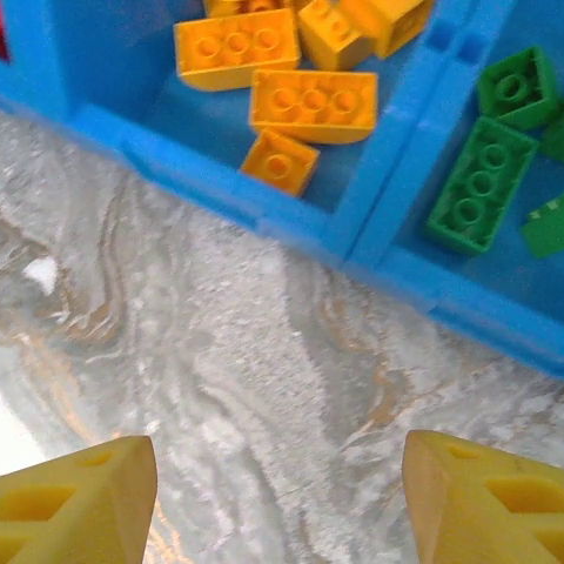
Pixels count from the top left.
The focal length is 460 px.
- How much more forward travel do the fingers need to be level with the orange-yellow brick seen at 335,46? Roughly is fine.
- About 20 cm along the axis.
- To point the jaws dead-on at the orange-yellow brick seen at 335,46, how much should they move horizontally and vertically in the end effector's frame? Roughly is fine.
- In the gripper frame, pointing the fingers straight at the orange-yellow brick seen at 335,46 calls for a shift of 3 cm to the right and 8 cm up.
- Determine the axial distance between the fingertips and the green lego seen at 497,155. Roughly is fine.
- Looks like 17 cm.
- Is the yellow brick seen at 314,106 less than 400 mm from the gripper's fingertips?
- Yes
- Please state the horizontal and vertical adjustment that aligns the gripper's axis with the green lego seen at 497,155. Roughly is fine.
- In the tool frame, pointing the fingers straight at the green lego seen at 497,155 calls for a shift of 11 cm to the right and 3 cm up.
